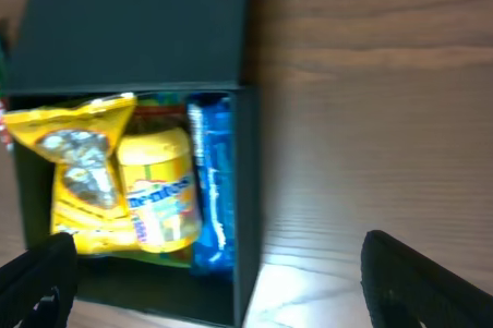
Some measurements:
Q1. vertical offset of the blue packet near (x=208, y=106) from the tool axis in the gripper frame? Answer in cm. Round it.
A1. It's 3cm down.

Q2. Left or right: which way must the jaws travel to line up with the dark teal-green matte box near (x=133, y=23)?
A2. The dark teal-green matte box near (x=133, y=23)? left.

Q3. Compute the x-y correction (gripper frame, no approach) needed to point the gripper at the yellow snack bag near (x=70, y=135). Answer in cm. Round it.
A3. Go 12cm left and 5cm down.

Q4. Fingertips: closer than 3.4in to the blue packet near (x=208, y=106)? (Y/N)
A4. N.

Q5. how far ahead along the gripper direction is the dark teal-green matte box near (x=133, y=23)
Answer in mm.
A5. Estimated 207mm.

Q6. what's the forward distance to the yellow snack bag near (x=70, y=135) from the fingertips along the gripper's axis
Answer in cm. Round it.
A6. Around 18cm to go.

